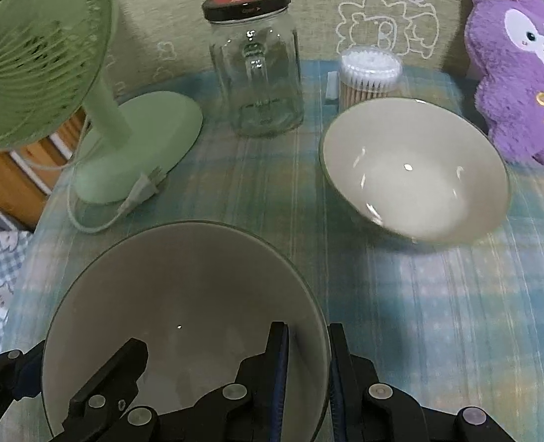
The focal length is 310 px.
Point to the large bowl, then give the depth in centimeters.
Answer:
(173,293), 15.1 centimeters

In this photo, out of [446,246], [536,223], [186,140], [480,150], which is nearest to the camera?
[446,246]

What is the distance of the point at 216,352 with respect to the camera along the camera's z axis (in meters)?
0.148

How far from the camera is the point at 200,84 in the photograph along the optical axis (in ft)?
1.216

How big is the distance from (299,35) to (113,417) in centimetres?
39.5

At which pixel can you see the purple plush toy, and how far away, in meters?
(525,74), 0.192 meters

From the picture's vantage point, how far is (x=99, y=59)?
0.166 m

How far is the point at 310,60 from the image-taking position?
356 mm

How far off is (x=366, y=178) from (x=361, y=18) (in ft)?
0.764

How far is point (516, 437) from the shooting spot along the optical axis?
0.117 m

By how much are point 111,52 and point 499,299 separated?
0.527m

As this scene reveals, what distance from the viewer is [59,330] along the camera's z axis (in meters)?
0.114

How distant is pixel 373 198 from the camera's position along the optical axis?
209mm

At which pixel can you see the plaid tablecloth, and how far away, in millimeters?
[481,313], 174 millimeters

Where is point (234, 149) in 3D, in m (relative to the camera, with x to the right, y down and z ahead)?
(-0.037, -0.071, 0.297)

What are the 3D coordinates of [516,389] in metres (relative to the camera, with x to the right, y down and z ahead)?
(0.169, 0.114, 0.137)

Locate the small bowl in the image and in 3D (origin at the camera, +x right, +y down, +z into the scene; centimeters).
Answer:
[416,174], at (10.8, -3.8, 21.2)

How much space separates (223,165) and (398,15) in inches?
10.68

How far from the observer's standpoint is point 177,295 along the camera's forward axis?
0.497ft

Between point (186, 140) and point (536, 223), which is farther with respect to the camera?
point (186, 140)

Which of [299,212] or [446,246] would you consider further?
[299,212]
